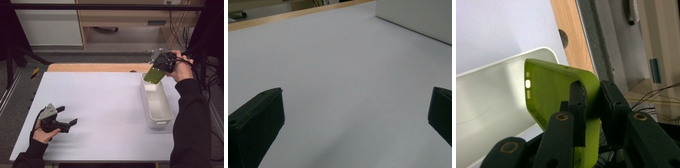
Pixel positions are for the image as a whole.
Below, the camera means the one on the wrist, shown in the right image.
The range from the camera to the spot at pixel (522, 14) is 30 centimetres.
From the look of it, the spot at pixel (649, 45) is 120 centimetres from the camera.
The range from the camera to the spot at pixel (480, 96) is 25 centimetres.
